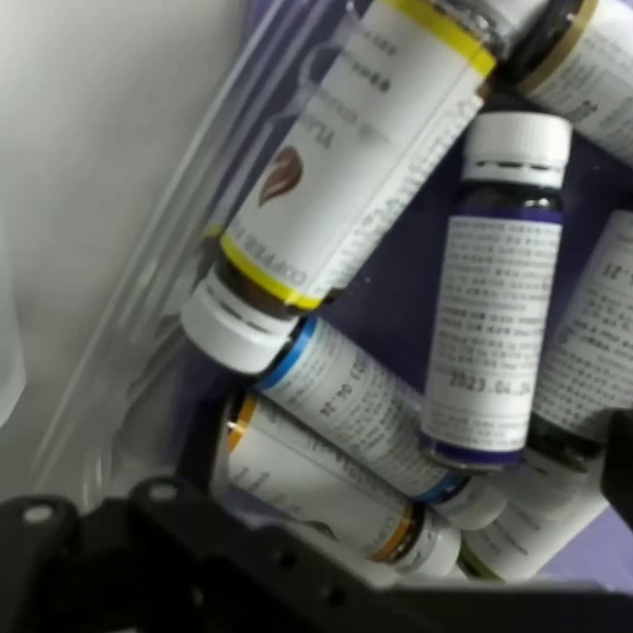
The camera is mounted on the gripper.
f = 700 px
Query: How far should the jaws open to grab the bottle located at column 504, row 231?
Result: Around 23 millimeters across.
Query: Give the depth of the bottle located at column 504, row 231 relative to the camera.
Result: 145 millimeters.
Query: How much does the bottle located at column 504, row 231 measure along its longest side?
Result: Around 76 millimeters long.
